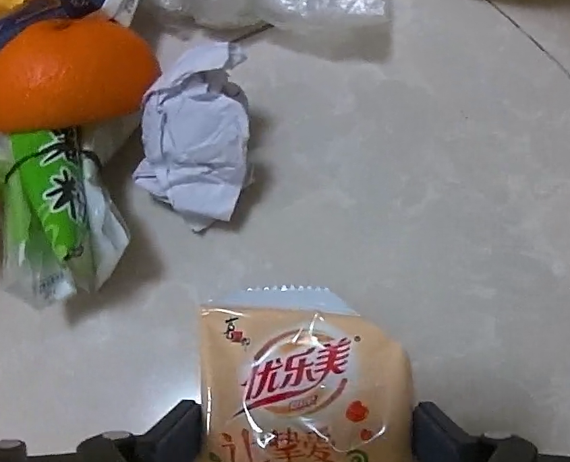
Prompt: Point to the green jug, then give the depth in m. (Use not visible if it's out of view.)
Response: not visible

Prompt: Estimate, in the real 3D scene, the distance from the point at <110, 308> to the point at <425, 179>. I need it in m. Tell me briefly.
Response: The straight-line distance between the point at <110, 308> and the point at <425, 179> is 0.129 meters.

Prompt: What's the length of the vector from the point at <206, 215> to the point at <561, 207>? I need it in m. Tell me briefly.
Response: The Euclidean distance from the point at <206, 215> to the point at <561, 207> measures 0.144 meters.

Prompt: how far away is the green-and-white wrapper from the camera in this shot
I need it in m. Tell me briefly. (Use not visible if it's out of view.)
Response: The camera is separated from the green-and-white wrapper by 0.144 meters.

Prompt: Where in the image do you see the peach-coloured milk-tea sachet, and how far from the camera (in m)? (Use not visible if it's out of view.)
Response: <303, 425>, 0.122 meters

